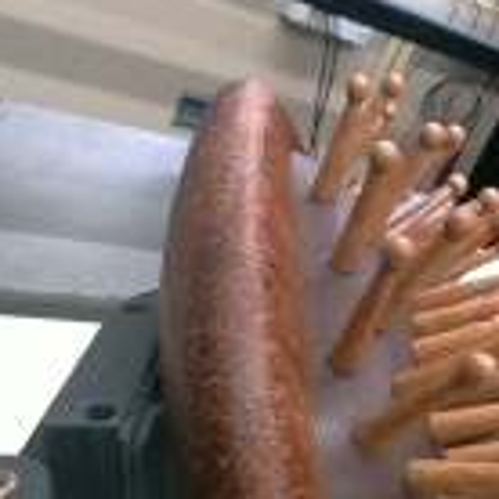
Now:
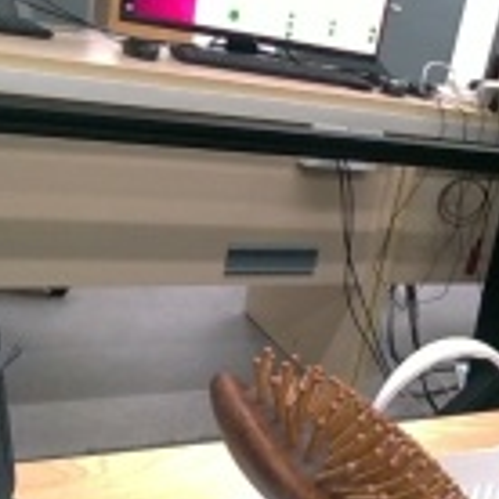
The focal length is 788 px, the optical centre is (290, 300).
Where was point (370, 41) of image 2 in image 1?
out of view
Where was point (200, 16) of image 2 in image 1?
out of view
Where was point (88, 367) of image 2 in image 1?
[0, 193]
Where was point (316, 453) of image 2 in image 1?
moved
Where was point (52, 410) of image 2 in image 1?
out of view
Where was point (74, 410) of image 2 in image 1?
out of view
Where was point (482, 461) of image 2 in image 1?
out of view
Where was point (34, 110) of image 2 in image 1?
out of view
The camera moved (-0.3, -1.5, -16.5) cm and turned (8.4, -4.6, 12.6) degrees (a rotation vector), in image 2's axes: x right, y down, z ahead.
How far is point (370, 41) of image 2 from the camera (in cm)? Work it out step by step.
Match in image 1: out of view, so can't triangulate
Depth: about 185.6 cm
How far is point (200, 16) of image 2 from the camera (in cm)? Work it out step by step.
Match in image 1: out of view, so can't triangulate
Depth: about 169.7 cm
